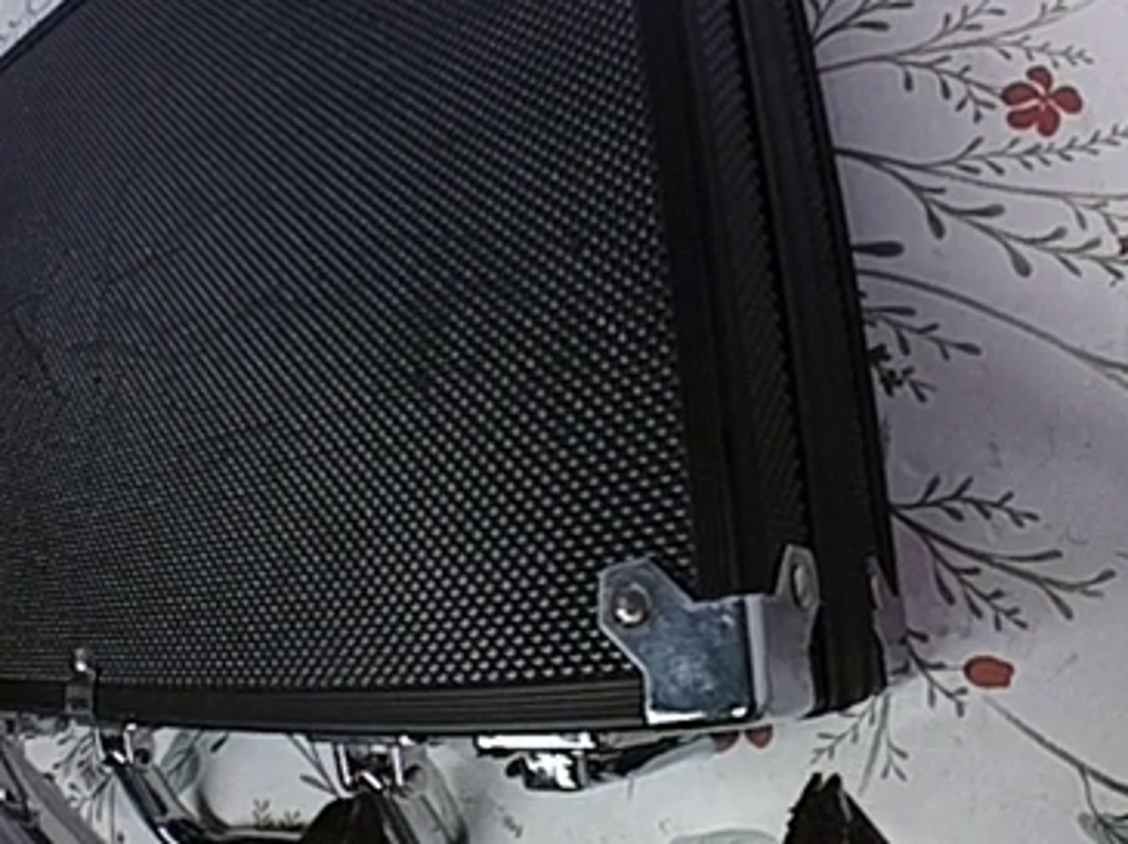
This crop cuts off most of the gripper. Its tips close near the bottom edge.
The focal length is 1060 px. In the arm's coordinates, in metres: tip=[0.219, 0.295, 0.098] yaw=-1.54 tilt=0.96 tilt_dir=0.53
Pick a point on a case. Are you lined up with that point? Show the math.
Case: pixel (322, 251)
Where the gripper would land if lowered straight down: (881, 760)
Gap right in the image ≈ -0.067 m
Gap up in the image ≈ 0.088 m
Image right, in the arm's axes = (cos(yaw), sin(yaw)) = (cos(-1.54), sin(-1.54)) = (0.031, -1.000)
Image up, in the arm's axes = (-sin(yaw), cos(yaw)) = (1.000, 0.031)
Move = gap right * image right + gap up * image up = -0.067 * (0.031, -1.000) + 0.088 * (1.000, 0.031) = (0.086, 0.070) m
New position = tip + move = (0.219, 0.295) + (0.086, 0.070) = (0.305, 0.365) m
Length of the move = sqrt(0.086^2 + 0.070^2) = 0.111 m
Lined up (within 0.02 m)? 0.111 >= 0.02, so no
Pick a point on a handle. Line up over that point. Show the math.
Handle: pixel (180, 814)
Where the gripper would land if lowered straight down: (881, 760)
Gap right in the image ≈ -0.188 m
Gap up in the image ≈ -0.022 m
Image right, in the arm's axes = (cos(yaw), sin(yaw)) = (cos(-1.54), sin(-1.54)) = (0.031, -1.000)
Image up, in the arm's axes = (-sin(yaw), cos(yaw)) = (1.000, 0.031)
Move = gap right * image right + gap up * image up = -0.188 * (0.031, -1.000) + (-0.022) * (1.000, 0.031) = (-0.028, 0.187) m
New position = tip + move = (0.219, 0.295) + (-0.028, 0.187) = (0.191, 0.482) m
Length of the move = sqrt((-0.028)^2 + 0.187^2) = 0.189 m
Lined up already (within 0.02 m)? 0.189 >= 0.02, so no
